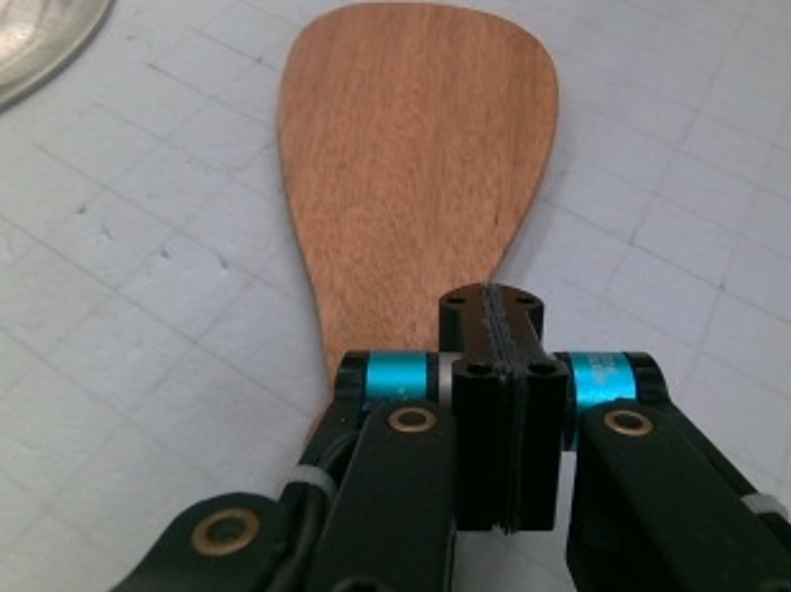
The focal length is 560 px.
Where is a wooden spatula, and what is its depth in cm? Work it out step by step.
Pixel: (417, 113)
Endpoints: (288, 201), (547, 152)
Size in pixels = √((547 - 288)² + (201 - 152)²) = 264 px
Actual size ≈ 6.6 cm
Distance = focal length × actual size / size in pixels = 560 × 6.6 / 264 = 14.0 cm
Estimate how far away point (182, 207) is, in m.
0.136
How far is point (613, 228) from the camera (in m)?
0.143
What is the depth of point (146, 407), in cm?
11.2
